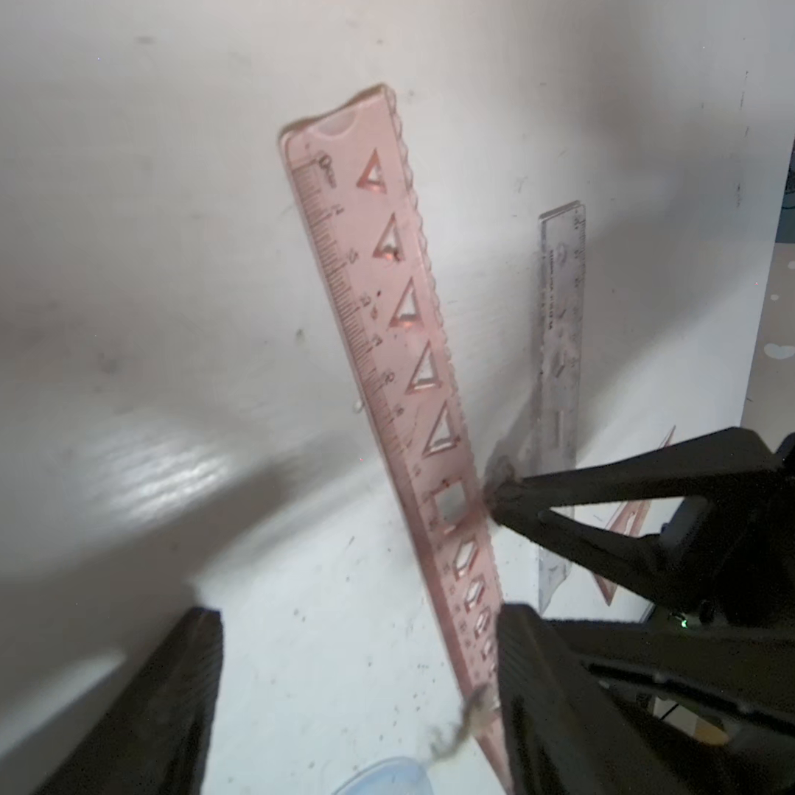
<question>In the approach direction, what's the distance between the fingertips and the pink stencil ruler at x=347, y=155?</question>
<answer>1.7 in</answer>
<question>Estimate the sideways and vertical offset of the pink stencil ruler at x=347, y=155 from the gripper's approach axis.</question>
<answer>Left 0.1 in, then up 2.9 in</answer>
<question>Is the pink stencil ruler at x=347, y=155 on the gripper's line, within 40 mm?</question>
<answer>No</answer>
